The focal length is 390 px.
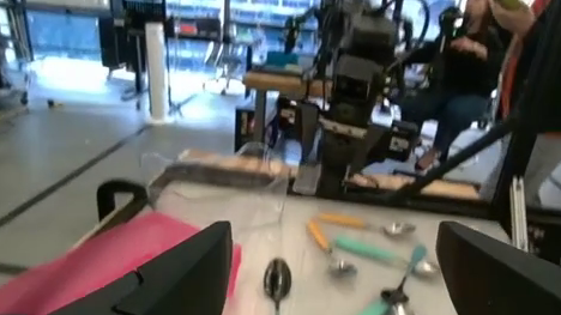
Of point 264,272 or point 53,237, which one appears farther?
point 53,237

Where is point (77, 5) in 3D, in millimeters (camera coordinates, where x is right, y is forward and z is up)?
(-2245, 4447, 1683)

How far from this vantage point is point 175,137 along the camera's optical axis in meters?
3.35

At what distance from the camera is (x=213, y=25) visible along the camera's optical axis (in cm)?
392.3

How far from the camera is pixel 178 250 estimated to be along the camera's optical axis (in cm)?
8.5

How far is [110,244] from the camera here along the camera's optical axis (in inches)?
22.50

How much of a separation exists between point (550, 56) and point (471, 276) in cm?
76.0

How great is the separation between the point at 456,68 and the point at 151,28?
254.5 cm

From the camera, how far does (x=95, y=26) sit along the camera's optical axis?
4.50 meters

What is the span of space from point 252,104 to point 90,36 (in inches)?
111.75

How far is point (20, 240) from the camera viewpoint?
194.0 cm

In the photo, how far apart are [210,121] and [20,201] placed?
5.950ft

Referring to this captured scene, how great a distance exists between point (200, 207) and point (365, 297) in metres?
0.36

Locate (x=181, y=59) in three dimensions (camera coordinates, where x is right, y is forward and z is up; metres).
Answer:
(-1.009, 4.073, 1.006)

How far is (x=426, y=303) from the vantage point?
54.8 centimetres

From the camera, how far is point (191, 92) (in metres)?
4.14

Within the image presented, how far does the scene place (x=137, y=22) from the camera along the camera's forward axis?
148.84 inches

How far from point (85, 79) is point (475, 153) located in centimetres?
479.9

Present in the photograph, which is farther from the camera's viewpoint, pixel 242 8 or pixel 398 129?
pixel 242 8

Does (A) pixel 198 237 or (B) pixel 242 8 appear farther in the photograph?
(B) pixel 242 8

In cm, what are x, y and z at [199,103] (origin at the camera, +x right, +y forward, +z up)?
(-85.2, 419.0, 56.9)

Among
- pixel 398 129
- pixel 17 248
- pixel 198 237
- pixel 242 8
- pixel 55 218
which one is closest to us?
pixel 198 237

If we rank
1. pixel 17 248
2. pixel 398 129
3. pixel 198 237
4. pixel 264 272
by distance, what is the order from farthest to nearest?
pixel 17 248 > pixel 264 272 > pixel 398 129 > pixel 198 237
